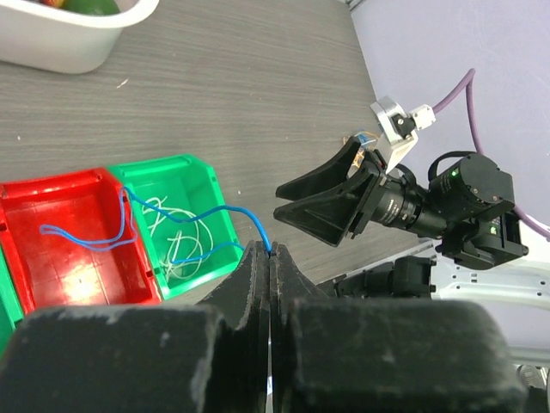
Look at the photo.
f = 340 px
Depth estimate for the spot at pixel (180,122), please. That's 53.4 cm.
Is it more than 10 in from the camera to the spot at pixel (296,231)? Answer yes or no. yes
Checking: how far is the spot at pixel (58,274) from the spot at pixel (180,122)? approx 27.7 cm
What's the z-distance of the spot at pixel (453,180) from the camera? 34.0 cm, roughly.
